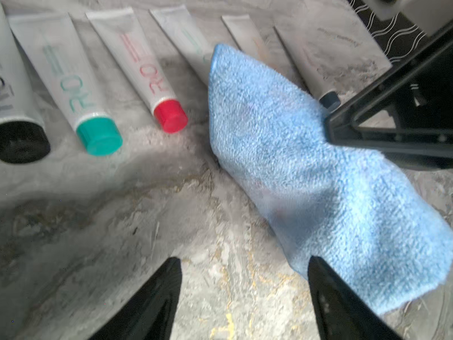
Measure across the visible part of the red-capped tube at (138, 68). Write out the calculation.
Real span ≈ 3.5 cm
Edges: (126, 76), (156, 58)
Apparent span = √((156 − 126)² + (76 − 58)²) = 35 px
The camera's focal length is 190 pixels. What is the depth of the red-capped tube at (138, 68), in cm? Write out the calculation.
Distance = focal length × real span / apparent span = 190 × 3.5 / 35 = 19.0 cm
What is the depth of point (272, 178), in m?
0.15
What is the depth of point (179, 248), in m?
0.17
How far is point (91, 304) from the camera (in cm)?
14.2
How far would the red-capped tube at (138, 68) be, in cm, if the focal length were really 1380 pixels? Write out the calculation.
Distance = focal length × real span / apparent span = 1380 × 3.5 / 35 = 138.0 cm
